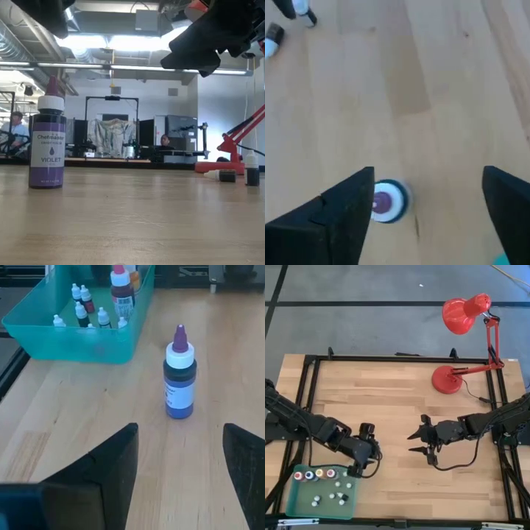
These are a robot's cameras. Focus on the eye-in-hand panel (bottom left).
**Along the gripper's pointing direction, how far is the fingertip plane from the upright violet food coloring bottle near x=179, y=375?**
13.9 cm.

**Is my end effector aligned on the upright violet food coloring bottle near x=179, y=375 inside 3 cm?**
Yep.

